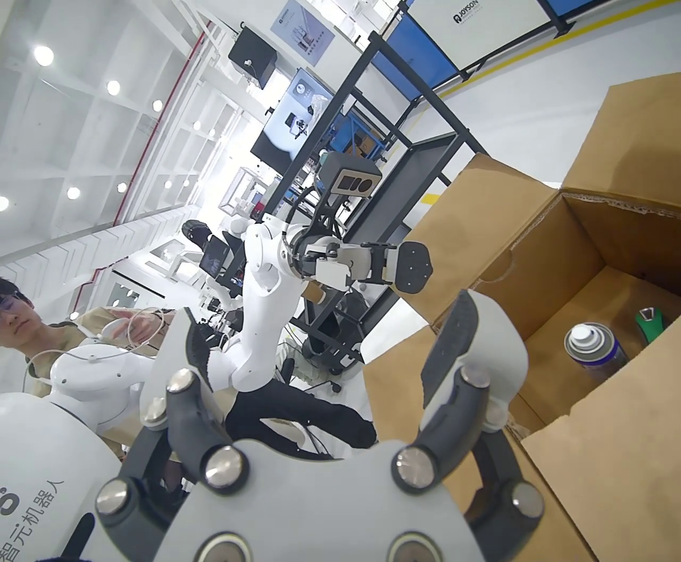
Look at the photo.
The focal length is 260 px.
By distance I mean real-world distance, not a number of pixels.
The segment joining the point at (362, 233) and the point at (296, 10) has a length of 325 centimetres.
The camera depth at the point at (289, 132) is 293 centimetres.
Between the point at (296, 10) and the point at (362, 233), the one that lies farther from the camera is the point at (296, 10).
The depth of the point at (273, 310) is 41 centimetres.
Of the point at (591, 149) and the point at (533, 171), the one farther from the camera is the point at (533, 171).
The estimated distance from the point at (591, 149) to the point at (533, 171) is 143 centimetres.
